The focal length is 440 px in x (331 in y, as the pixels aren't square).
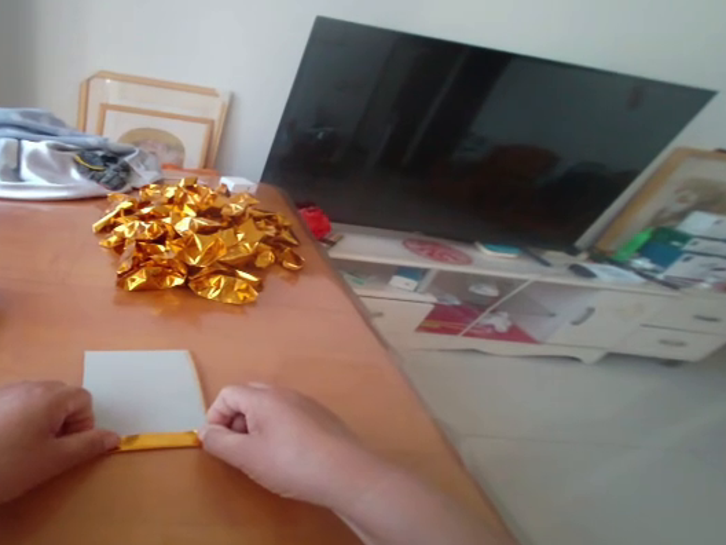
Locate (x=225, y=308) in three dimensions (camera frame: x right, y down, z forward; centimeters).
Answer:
(-17.1, 6.1, 54.1)

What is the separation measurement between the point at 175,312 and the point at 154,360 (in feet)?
0.425

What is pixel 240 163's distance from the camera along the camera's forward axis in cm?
145.2

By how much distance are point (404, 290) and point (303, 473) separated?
1504 mm

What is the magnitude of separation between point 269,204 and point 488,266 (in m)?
0.973

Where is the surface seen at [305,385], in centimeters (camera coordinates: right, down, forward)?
(-5.5, 14.4, 42.7)

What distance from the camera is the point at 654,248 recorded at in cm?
237.0

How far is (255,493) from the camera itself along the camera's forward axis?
0.302 m

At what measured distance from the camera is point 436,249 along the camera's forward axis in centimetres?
181.1

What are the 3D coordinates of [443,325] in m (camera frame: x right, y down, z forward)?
(0.285, 0.278, 1.935)

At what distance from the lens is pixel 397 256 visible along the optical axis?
5.456ft

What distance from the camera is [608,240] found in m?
2.261

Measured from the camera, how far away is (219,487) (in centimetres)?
29.1

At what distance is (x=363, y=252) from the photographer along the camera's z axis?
1.601 metres

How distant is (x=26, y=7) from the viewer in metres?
1.047
